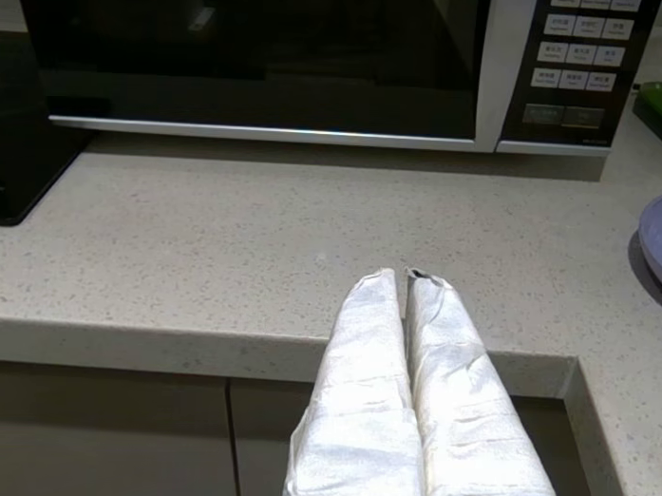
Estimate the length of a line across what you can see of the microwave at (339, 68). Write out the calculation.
Actual size ≈ 47.2 cm
Opposite edges: (40, 68), (636, 68)
Size in pixels = 636 - 40 = 596 px
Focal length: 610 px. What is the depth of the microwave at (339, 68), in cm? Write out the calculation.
Depth = focal length · actual size / size in pixels = 610 · 47.2 / 596 = 48.3 cm
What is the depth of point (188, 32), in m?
0.47
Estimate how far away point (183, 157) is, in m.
0.53
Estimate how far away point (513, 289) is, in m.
0.40
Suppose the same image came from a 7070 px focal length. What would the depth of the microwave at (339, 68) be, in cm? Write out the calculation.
Depth = focal length · actual size / size in pixels = 7070 · 47.2 / 596 = 559.9 cm
